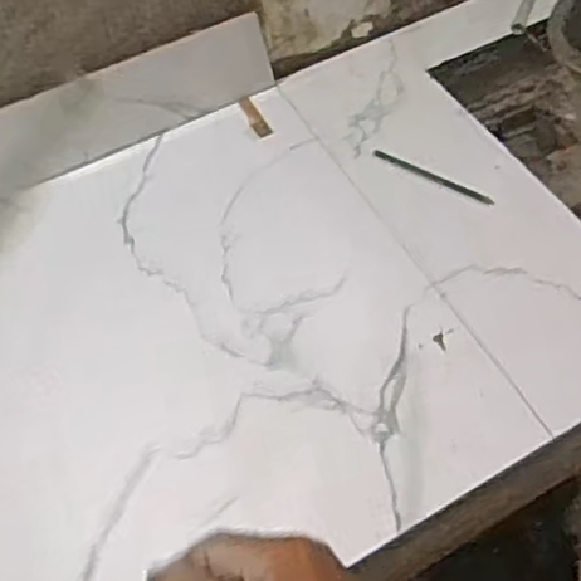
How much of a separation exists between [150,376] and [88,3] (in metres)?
0.436

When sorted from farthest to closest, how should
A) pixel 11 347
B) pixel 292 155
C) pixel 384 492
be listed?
1. pixel 292 155
2. pixel 11 347
3. pixel 384 492

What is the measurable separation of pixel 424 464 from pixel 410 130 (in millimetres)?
429

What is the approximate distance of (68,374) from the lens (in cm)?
80.1

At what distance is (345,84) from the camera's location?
1.002 meters

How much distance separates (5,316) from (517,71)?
2.311 ft

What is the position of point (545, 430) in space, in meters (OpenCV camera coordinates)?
(0.216, 0.119, 0.659)

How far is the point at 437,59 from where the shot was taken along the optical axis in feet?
3.318

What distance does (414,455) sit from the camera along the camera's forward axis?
2.214 ft

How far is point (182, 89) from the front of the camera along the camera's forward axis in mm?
1012

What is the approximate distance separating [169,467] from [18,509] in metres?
0.128

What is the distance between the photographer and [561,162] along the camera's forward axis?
3.248 ft

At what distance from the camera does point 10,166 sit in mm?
1009

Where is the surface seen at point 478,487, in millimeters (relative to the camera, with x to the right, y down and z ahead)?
(157, 162, 655)

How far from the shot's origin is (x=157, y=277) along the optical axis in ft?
2.815

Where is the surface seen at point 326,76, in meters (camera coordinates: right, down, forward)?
(0.048, -0.278, 1.016)

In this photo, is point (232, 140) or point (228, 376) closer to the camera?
point (228, 376)

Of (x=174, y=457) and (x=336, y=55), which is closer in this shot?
(x=174, y=457)

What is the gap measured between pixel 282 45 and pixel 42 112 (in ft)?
0.977

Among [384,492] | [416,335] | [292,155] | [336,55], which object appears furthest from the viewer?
[336,55]

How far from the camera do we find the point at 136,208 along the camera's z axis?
0.935m

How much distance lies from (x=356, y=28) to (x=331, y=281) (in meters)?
0.406
